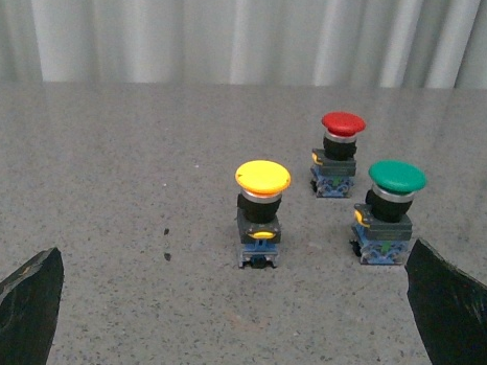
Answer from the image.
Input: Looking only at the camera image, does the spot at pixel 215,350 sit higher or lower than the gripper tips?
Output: Lower.
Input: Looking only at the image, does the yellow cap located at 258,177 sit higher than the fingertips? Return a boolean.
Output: True.
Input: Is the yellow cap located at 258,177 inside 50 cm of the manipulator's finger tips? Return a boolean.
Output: True
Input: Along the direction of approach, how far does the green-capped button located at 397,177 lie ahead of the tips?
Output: Roughly 17.5 cm.
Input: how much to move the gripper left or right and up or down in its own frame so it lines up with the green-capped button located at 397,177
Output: Right by 13.9 cm and down by 8.2 cm.
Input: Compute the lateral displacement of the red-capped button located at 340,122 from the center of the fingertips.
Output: Right by 12.8 cm.
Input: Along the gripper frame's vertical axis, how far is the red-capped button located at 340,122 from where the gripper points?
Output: Down by 8.2 cm.
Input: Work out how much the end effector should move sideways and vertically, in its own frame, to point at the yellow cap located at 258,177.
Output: Right by 3.9 cm and down by 8.0 cm.
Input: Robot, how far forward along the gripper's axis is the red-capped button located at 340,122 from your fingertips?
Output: Roughly 27.0 cm.
